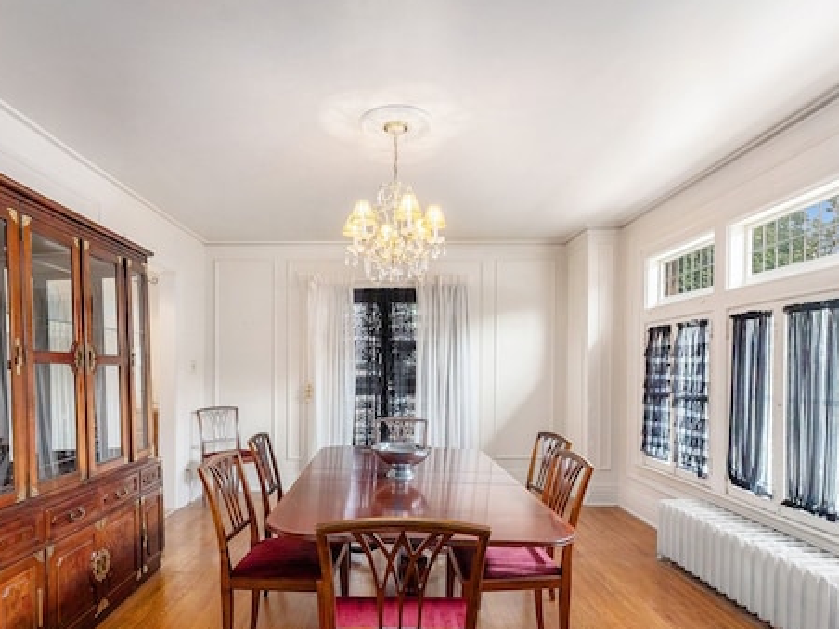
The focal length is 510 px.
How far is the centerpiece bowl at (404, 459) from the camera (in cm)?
277.1
